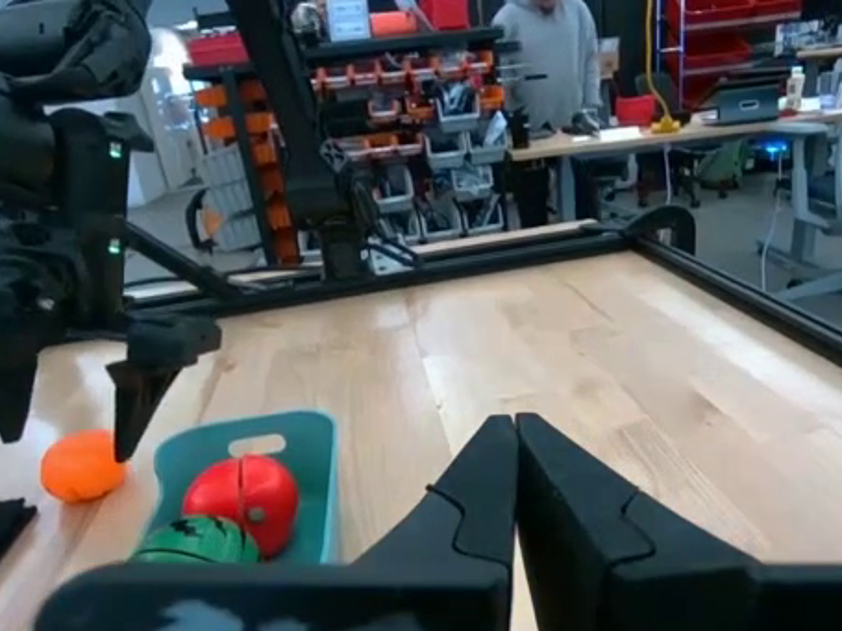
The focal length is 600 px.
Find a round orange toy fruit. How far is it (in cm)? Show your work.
Position in the image: (82, 472)
Endpoints: (67, 435), (93, 499)
Apparent span = √((93 - 67)² + (499 - 435)²) = 69 px
Real span ≈ 4.7 cm
Distance from the camera = focal length × real span / apparent span = 600 × 4.7 / 69 = 40.9 cm
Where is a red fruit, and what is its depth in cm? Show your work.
Position in the image: (241, 491)
Endpoints: (204, 474), (292, 519)
Apparent span = √((292 - 204)² + (519 - 474)²) = 99 px
Real span ≈ 5.3 cm
Distance from the camera = focal length × real span / apparent span = 600 × 5.3 / 99 = 32.1 cm
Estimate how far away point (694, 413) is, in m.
0.410
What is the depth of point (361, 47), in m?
2.002
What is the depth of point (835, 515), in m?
0.308
